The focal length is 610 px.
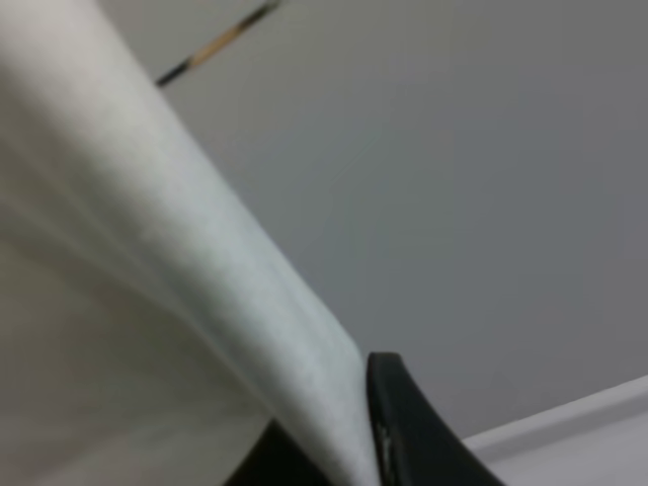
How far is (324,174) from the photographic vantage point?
0.485 m

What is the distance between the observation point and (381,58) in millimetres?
465

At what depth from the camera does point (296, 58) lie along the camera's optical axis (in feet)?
1.581

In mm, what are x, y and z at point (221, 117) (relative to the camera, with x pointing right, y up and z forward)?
(-85, 102, 502)

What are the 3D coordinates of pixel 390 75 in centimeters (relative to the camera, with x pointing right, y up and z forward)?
(4.8, 12.7, 46.5)

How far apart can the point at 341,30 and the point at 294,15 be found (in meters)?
0.040

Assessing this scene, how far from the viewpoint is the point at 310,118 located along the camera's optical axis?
48.4cm

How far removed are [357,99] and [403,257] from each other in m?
0.126

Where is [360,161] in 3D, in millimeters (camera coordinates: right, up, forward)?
(27, 64, 477)

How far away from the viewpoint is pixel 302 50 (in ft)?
1.574

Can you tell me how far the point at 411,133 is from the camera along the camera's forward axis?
0.465m

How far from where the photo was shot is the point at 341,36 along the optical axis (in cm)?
47.1

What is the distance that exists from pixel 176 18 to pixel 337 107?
0.503 feet

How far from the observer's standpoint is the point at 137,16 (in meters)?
0.514

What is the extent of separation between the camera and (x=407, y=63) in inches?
18.14

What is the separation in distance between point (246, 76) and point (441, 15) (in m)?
0.157

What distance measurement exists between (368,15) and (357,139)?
9.1 centimetres
